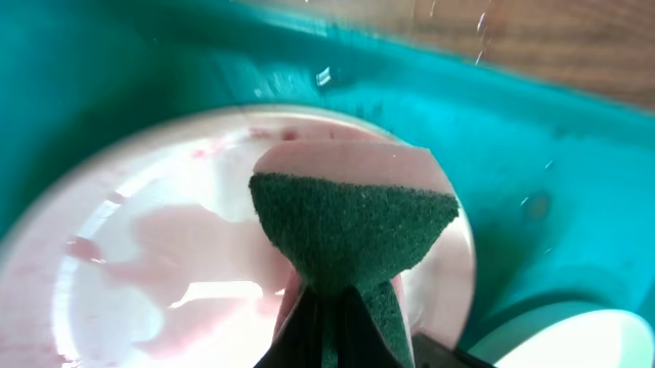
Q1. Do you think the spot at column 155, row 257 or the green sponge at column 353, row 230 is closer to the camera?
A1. The green sponge.

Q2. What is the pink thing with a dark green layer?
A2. It is a sponge with a scouring layer.

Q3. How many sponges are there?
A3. One

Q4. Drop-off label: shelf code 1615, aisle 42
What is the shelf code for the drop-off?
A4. The shelf code is 1615.

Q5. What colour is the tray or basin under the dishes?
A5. Teal blue

